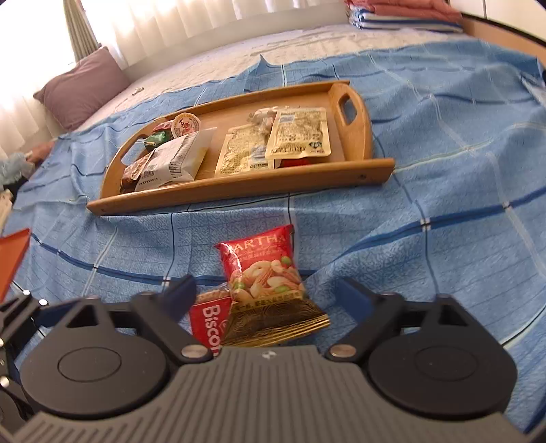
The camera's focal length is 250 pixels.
Find out if the surface at <154, 270> is farther than 400 millimetres from the camera
Write 1 for yes and 0 for no.
Answer: 0
Compare the depth of the surface at <218, 325> and the surface at <278, 121>. Which is farther?
Answer: the surface at <278, 121>
Next: the surface at <217, 33> or the surface at <395, 312>, which is closer to the camera?
Answer: the surface at <395, 312>
Please report the distance between the lens and the surface at <293, 151>.
Answer: roughly 244 millimetres
Estimate how far from the lens the surface at <230, 67> is.
Answer: roughly 750 millimetres
